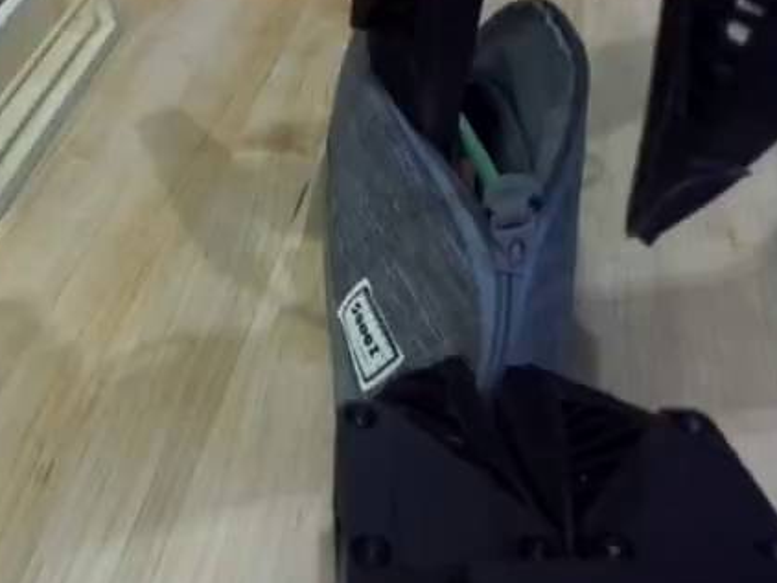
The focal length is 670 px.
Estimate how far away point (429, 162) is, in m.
0.22
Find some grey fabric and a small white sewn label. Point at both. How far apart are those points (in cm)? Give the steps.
Grey fabric: pixel (463, 262), depth ≈ 20.9 cm
Small white sewn label: pixel (376, 355), depth ≈ 23.3 cm
Difference in the image plane ≈ 3.9 cm
Depth difference = 23.3 − 20.9 = 2.4 cm
Distance = √(difference in the image plane² + depth difference²) = √(3.9² + 2.4²) = 4.6 cm
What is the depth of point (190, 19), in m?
0.45
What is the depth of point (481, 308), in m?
0.21
